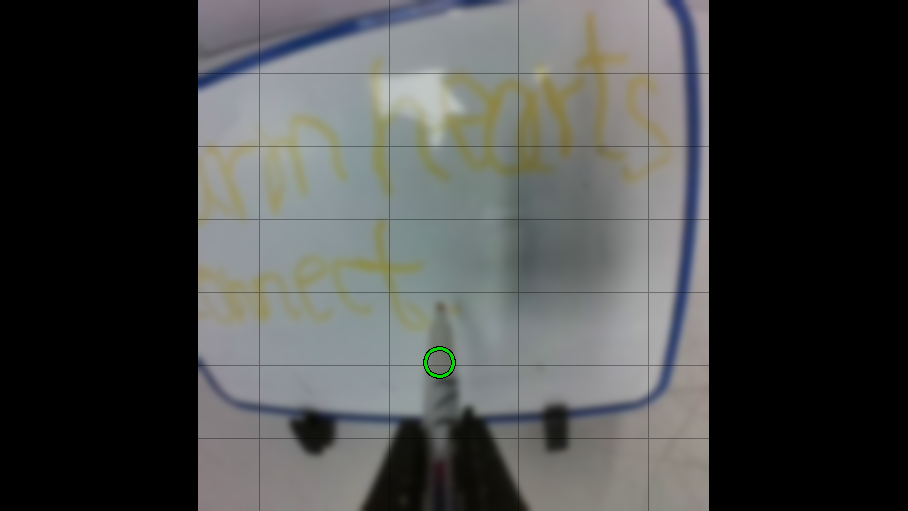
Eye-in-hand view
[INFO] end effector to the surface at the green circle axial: 2.1cm
